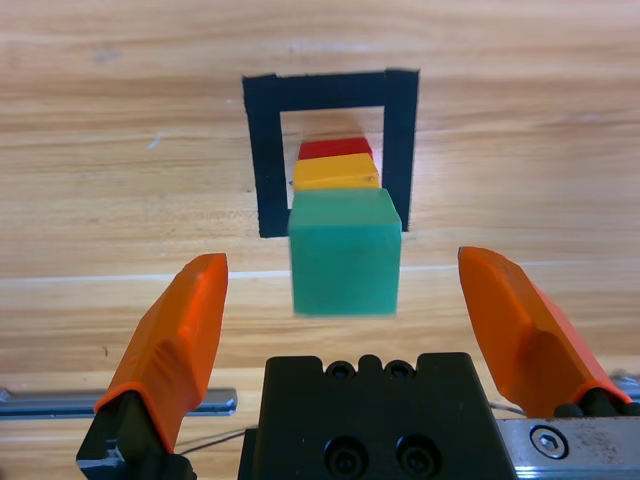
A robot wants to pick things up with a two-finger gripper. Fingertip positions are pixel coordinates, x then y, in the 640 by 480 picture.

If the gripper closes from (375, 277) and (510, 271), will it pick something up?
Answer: No

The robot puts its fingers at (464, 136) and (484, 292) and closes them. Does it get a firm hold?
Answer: No

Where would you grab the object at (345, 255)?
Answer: [[269, 235], [412, 232]]

